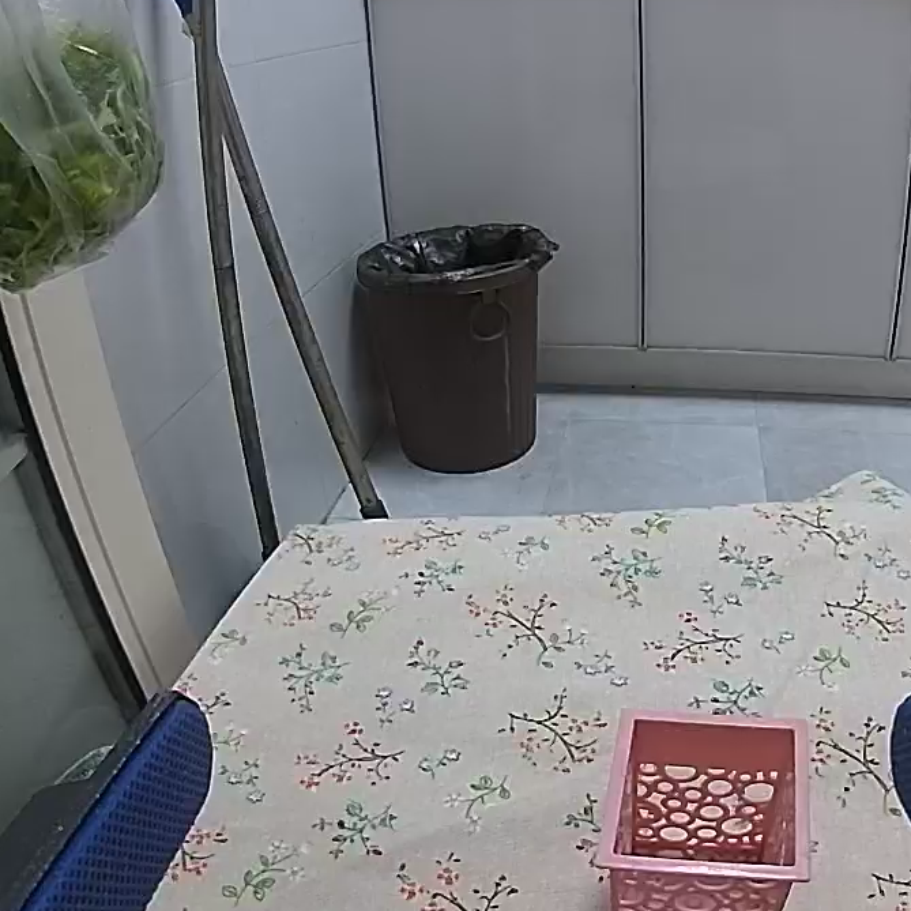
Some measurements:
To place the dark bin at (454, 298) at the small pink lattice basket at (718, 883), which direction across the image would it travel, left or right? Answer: Right.
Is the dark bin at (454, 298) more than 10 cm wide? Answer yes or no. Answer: Yes.
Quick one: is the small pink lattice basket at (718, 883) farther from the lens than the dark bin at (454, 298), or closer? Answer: Closer.
